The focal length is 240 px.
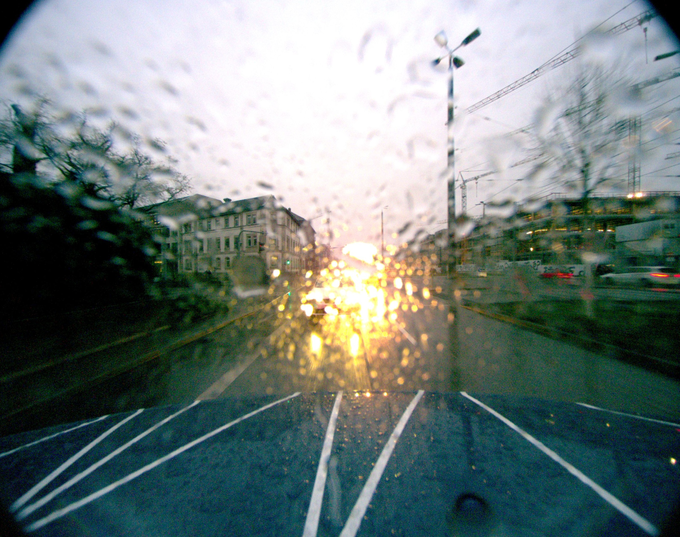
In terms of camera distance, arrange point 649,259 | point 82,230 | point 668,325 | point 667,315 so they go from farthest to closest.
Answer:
point 649,259 > point 667,315 > point 668,325 > point 82,230

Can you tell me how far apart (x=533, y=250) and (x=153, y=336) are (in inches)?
2845

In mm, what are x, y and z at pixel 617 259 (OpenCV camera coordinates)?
(48103, -2050, 41660)

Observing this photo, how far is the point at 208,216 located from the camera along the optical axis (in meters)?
46.4

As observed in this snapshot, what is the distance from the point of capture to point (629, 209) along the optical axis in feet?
168

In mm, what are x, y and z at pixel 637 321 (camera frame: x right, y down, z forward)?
(7656, 1297, 6176)

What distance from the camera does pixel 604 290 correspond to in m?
14.4

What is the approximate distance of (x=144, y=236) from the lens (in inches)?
253

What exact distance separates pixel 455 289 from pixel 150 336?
1191cm

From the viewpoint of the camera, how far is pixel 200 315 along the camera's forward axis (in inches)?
297

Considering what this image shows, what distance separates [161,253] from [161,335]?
265 cm

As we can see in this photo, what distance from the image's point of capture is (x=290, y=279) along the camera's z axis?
1556 inches

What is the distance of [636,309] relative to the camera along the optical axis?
799 cm

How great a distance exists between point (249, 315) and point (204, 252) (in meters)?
45.6

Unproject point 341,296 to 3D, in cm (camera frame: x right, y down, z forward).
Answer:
(1, 79, 754)

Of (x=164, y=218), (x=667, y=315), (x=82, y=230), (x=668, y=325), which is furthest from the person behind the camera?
(x=164, y=218)

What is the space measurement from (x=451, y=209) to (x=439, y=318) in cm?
664

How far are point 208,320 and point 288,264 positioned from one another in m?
32.6

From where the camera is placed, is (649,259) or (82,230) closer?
(82,230)

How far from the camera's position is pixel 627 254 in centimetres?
4029

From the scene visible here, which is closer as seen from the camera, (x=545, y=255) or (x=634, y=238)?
(x=634, y=238)

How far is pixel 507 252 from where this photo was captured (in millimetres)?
67057

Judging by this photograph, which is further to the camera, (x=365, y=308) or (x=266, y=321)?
(x=365, y=308)
